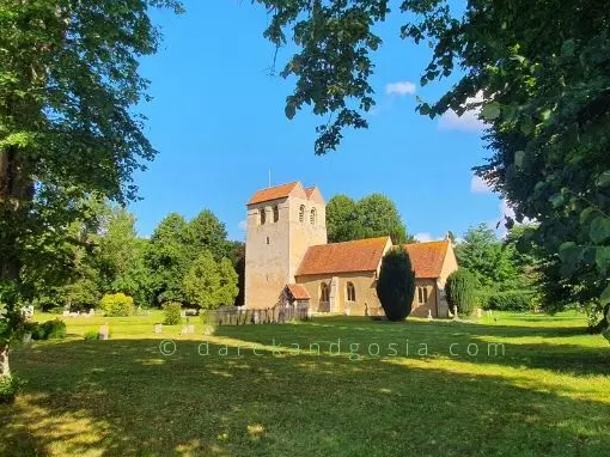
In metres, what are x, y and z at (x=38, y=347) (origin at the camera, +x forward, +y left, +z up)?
(19.27, 10.00, -4.48)

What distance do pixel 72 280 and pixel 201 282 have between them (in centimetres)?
3749

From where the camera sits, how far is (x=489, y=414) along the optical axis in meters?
8.14

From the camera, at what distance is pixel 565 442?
658 cm

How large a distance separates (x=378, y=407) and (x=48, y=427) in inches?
206

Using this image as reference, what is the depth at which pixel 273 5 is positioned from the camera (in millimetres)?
4337

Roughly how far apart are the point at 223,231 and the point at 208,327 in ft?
106

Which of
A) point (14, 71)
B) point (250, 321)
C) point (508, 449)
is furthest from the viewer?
point (250, 321)

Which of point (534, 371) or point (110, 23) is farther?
point (534, 371)

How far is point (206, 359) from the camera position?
1518cm

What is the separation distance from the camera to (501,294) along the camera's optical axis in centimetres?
5192

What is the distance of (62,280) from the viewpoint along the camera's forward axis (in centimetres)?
899

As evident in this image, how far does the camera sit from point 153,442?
6.86 meters

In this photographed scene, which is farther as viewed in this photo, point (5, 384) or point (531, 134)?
point (5, 384)

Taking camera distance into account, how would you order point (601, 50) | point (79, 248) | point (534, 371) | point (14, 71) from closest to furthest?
1. point (601, 50)
2. point (14, 71)
3. point (79, 248)
4. point (534, 371)

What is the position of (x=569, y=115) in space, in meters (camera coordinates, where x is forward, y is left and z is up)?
(1.95, -1.03, 0.44)

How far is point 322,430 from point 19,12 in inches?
304

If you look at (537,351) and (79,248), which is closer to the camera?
(79,248)

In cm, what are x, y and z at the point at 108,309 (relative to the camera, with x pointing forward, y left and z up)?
(4524, 1740, -716)

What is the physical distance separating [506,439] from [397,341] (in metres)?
13.8

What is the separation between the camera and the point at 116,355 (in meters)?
16.5

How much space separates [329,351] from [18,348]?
11.2 metres

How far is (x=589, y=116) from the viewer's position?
6.81 ft
